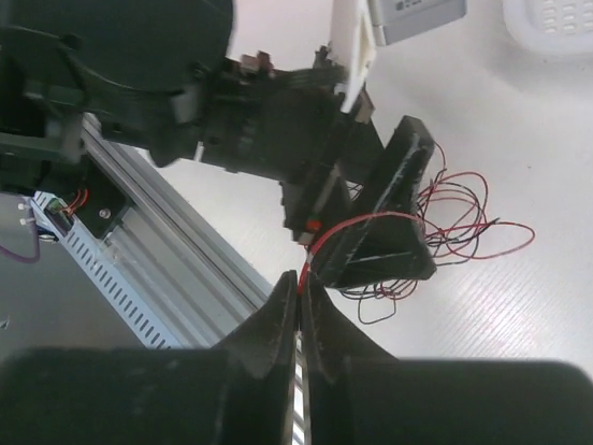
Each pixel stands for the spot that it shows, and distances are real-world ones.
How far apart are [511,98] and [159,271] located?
0.441 metres

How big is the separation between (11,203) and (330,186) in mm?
580

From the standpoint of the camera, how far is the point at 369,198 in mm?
210

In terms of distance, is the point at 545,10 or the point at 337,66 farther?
the point at 545,10

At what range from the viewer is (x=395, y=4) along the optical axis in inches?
7.04

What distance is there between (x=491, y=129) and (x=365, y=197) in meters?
0.272

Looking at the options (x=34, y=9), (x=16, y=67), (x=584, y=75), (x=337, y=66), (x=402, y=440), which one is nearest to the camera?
(x=402, y=440)

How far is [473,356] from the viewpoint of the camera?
15.88 inches

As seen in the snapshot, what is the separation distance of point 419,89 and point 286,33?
175 millimetres

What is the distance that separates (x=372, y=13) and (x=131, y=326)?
47.7 cm

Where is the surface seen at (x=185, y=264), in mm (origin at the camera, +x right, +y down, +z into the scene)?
(-136, 51, 511)

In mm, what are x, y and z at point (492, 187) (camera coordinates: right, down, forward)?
(195, -35, 411)

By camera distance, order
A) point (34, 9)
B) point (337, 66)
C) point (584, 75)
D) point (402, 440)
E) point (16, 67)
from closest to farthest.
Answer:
point (402, 440), point (34, 9), point (16, 67), point (337, 66), point (584, 75)

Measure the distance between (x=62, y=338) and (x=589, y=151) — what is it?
655 mm

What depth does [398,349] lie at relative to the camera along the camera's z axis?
1.396 feet

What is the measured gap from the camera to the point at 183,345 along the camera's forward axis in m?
0.499

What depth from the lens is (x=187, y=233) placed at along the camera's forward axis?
0.515 meters

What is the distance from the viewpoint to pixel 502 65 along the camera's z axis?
1.369 ft

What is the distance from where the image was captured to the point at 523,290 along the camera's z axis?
1.293 ft

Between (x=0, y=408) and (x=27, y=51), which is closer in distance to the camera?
(x=0, y=408)

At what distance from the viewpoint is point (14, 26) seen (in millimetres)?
147

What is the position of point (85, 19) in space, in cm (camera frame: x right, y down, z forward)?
(-7.3, -7.0, 14.5)

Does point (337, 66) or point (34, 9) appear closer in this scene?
point (34, 9)
